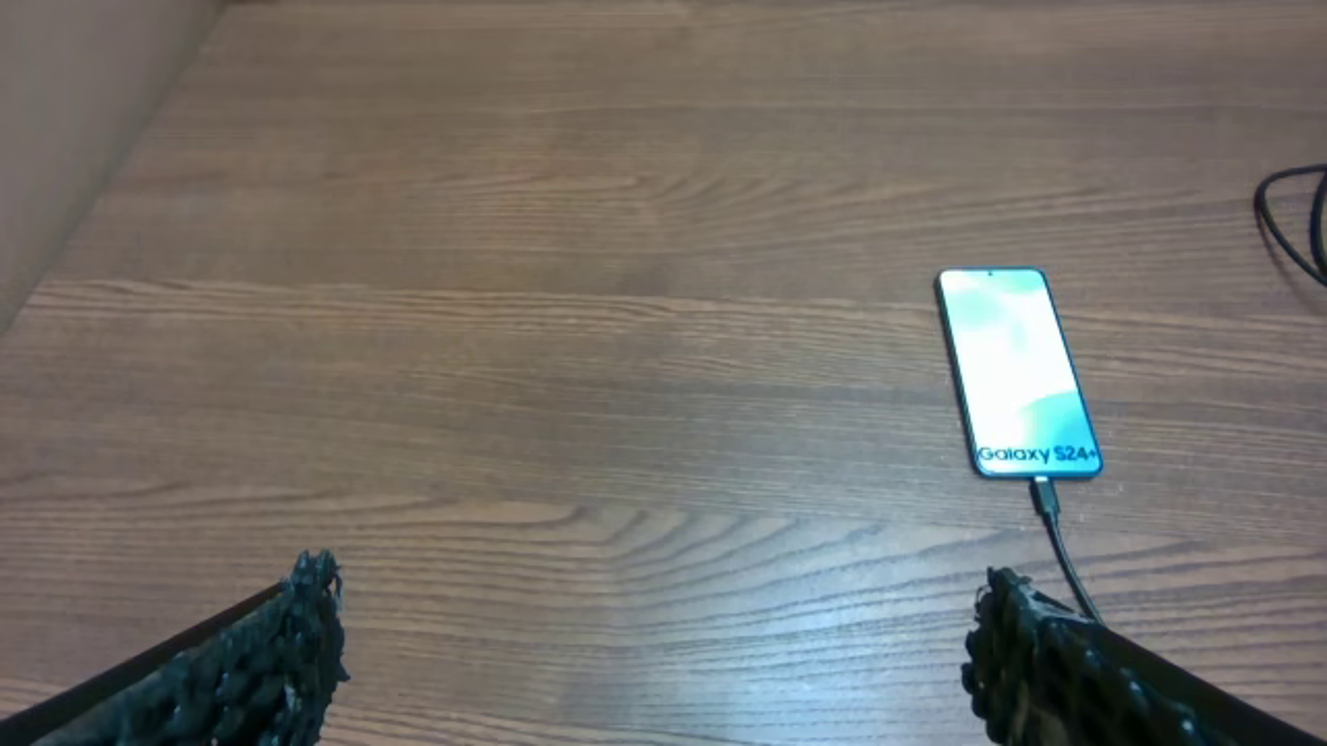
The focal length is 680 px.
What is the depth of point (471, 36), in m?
0.670
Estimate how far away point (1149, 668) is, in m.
0.069
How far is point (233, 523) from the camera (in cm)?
42.1
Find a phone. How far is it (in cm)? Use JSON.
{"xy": [1021, 394], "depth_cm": 43.2}
